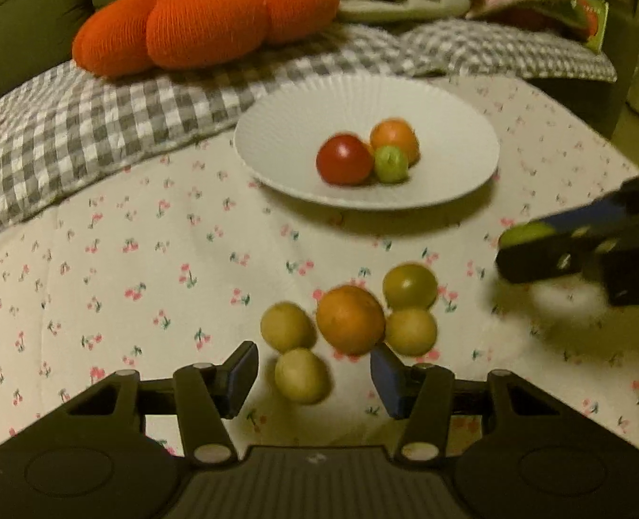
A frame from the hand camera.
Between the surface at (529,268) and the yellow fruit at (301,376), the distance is 11.4 cm.
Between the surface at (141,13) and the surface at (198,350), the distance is 33.7 cm.
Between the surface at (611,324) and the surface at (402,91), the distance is 28.2 cm.
